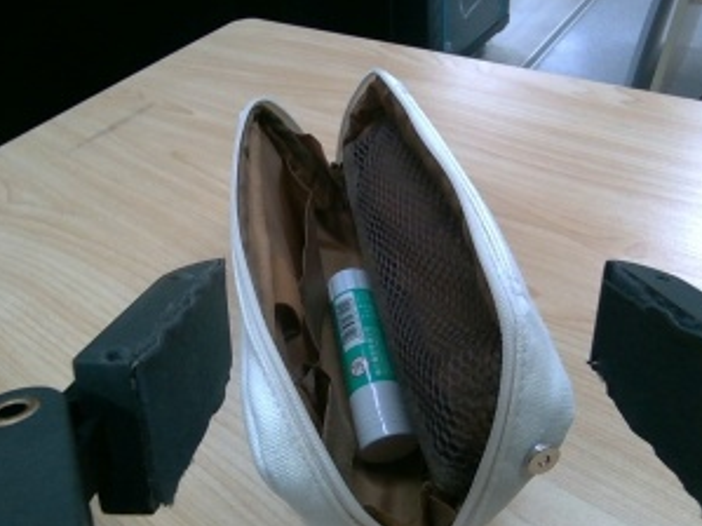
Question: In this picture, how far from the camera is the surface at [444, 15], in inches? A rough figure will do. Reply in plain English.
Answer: The surface at [444, 15] sits 60 inches from the camera.

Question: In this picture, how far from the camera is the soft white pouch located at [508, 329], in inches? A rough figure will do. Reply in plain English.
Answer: The soft white pouch located at [508, 329] sits 5 inches from the camera.

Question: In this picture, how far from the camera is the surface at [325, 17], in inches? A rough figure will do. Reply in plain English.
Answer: The surface at [325, 17] sits 58 inches from the camera.

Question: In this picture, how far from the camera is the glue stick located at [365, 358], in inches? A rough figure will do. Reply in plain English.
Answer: The glue stick located at [365, 358] sits 9 inches from the camera.

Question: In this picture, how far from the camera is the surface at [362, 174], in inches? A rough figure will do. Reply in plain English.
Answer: The surface at [362, 174] sits 10 inches from the camera.

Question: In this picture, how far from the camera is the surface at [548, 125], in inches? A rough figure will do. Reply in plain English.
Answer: The surface at [548, 125] sits 15 inches from the camera.

